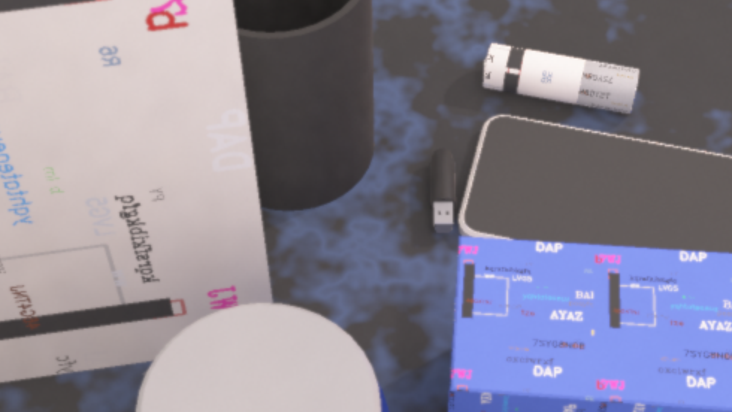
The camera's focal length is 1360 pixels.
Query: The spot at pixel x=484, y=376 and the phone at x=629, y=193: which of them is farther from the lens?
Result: the phone at x=629, y=193
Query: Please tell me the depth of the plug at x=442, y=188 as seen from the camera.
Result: around 60.1 centimeters
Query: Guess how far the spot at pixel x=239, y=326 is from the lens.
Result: around 46.3 centimeters
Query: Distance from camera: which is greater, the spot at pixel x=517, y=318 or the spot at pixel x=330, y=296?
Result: the spot at pixel x=330, y=296
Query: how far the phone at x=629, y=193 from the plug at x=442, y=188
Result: around 8.3 centimeters
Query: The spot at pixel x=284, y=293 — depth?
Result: around 58.4 centimeters
